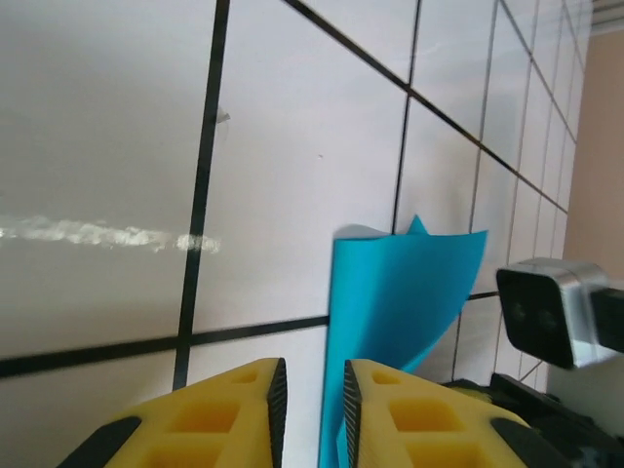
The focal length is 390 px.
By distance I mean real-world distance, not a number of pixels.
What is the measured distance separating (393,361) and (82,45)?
0.526ft

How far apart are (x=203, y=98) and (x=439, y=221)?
15.3 centimetres

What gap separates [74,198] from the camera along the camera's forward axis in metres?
0.076

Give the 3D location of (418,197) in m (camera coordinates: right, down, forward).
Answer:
(0.053, -0.019, 0.189)

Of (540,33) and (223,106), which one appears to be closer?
(223,106)

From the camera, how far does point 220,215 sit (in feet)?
0.339

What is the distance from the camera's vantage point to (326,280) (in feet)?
0.460

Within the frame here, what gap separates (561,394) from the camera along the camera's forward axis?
7.13 inches

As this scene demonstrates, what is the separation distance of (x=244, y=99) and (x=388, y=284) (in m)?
0.103

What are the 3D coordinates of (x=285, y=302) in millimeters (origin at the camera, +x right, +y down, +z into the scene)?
(-8, 21, 125)

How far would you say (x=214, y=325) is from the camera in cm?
10.5

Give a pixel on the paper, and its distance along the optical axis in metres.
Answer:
(400,302), 0.177 metres

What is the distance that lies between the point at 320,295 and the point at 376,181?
0.177 feet

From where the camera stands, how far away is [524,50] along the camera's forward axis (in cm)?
30.5

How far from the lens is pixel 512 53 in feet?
0.925

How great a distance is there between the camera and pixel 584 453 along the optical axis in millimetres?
133

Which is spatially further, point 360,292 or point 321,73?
point 360,292

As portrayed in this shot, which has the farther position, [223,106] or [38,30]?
[223,106]
